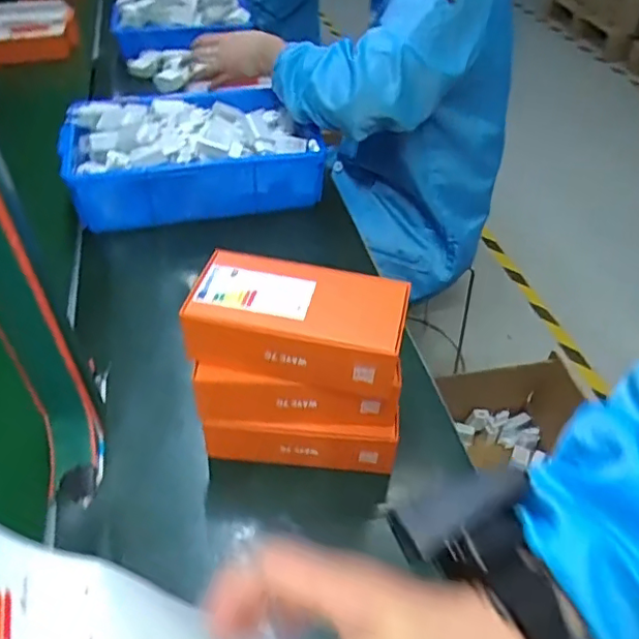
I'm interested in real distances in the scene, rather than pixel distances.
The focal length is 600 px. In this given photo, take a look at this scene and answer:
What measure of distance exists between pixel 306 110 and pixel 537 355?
114.2cm

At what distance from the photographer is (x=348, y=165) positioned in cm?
123.2

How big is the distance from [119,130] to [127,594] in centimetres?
75.0

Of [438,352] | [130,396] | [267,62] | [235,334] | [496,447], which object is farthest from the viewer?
[438,352]

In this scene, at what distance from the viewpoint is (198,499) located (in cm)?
58.0

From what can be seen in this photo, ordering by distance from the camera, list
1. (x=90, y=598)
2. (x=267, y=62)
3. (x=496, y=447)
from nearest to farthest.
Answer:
(x=90, y=598) < (x=267, y=62) < (x=496, y=447)

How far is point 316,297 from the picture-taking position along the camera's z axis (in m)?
0.516

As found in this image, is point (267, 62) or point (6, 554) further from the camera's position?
point (267, 62)

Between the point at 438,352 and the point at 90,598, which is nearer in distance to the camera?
the point at 90,598

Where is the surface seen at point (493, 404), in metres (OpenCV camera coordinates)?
(0.379, 0.186, 1.307)

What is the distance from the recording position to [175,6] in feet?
4.891

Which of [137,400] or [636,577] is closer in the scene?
[636,577]

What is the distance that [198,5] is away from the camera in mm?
1474

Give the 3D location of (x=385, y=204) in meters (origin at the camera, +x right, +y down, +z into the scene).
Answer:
(0.131, -0.230, 1.192)

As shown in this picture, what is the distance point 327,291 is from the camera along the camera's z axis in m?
0.521

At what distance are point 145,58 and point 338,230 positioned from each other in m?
0.767

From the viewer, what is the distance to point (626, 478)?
0.893 feet

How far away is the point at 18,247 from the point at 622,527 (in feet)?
1.407

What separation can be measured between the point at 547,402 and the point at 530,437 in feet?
0.311

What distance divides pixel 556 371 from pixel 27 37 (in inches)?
56.82

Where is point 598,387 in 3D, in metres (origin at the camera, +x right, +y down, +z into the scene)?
(0.723, 0.176, 1.558)

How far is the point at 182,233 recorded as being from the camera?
899 mm

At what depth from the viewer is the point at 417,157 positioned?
3.446 ft
